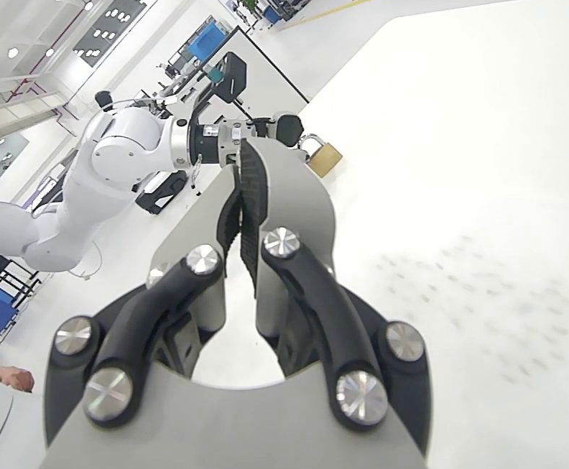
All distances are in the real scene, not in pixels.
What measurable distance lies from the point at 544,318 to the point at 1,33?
644.4cm

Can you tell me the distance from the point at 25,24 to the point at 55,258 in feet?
20.057

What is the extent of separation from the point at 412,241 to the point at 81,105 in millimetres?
6497

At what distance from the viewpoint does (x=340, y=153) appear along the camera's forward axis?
510 mm

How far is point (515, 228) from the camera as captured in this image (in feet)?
0.873

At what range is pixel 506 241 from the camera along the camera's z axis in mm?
265

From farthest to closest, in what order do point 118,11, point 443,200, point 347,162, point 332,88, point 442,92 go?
point 118,11 → point 332,88 → point 347,162 → point 442,92 → point 443,200

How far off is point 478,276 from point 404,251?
2.67 inches

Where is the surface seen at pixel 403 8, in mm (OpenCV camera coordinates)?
(1049, -1889, 2749)

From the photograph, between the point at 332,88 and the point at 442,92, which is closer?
the point at 442,92

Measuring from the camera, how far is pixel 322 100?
2.262 ft

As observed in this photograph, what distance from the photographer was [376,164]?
16.95 inches

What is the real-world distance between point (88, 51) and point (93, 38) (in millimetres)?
249

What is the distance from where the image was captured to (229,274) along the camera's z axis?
1.762ft

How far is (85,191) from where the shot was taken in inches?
18.10

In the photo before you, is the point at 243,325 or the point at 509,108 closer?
the point at 509,108

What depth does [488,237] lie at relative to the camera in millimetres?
276

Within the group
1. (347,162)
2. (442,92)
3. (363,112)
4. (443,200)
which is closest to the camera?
(443,200)

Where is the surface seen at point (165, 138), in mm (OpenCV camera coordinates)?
(-153, -126, 430)

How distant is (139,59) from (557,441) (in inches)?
257.30

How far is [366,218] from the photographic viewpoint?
0.387 metres

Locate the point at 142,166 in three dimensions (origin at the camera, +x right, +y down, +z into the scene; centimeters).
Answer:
(-18.7, -8.9, 43.8)

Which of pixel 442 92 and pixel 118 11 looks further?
pixel 118 11
